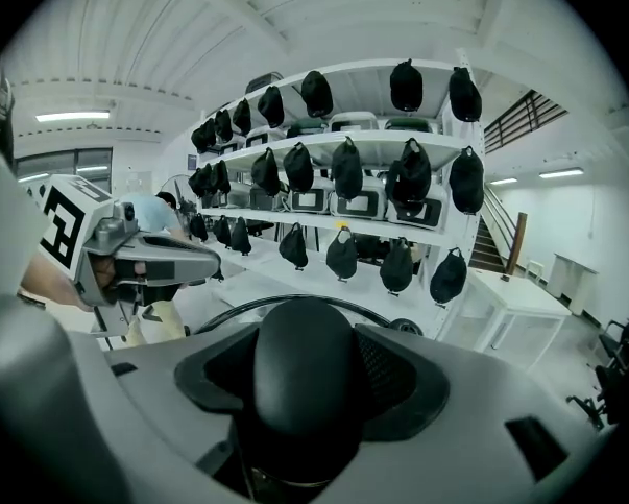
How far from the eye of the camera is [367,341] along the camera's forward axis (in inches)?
3.54

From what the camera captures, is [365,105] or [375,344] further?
[365,105]

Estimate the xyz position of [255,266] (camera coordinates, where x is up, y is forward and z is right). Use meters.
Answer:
(-0.109, 1.106, -0.436)

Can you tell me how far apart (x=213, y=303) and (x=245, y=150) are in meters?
1.567

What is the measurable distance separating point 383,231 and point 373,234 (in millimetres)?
44

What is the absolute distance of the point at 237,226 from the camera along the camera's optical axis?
0.984 meters

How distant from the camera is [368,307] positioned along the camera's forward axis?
779 millimetres

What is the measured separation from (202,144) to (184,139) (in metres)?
3.891

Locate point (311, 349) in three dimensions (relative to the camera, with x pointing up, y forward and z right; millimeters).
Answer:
(-61, 90, -2)

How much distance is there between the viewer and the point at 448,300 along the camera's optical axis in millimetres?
567

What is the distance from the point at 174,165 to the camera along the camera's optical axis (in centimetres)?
294.0

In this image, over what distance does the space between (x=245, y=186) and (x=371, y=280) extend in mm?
1325

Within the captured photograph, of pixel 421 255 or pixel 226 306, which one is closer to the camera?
pixel 421 255

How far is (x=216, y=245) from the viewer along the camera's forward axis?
1.393 metres

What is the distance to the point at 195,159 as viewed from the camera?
3.414m

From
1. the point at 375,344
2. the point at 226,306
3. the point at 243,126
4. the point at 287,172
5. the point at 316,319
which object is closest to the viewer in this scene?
the point at 375,344

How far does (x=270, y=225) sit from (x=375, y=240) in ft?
5.992

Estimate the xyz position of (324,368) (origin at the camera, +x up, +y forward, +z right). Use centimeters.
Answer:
(-7.0, 8.2, 0.7)

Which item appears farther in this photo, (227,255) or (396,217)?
(227,255)

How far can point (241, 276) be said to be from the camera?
1.871 metres

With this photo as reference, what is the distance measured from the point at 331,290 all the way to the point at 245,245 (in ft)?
2.116

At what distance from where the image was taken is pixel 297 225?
0.830 meters

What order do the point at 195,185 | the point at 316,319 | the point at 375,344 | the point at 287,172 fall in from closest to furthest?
the point at 375,344, the point at 316,319, the point at 287,172, the point at 195,185
